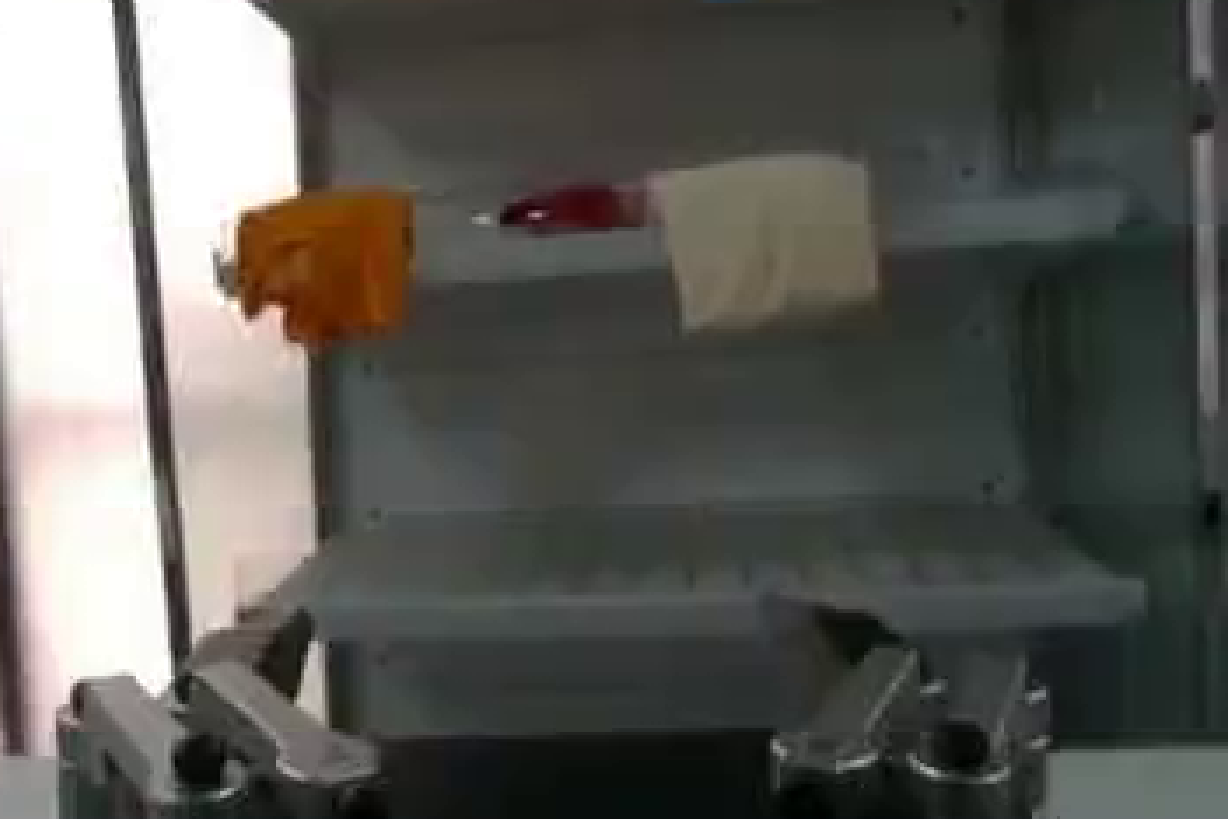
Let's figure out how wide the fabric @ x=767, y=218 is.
Around 7.5 inches, I'd say.

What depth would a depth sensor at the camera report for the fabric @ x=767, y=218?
It's roughly 43.2 inches from the lens.

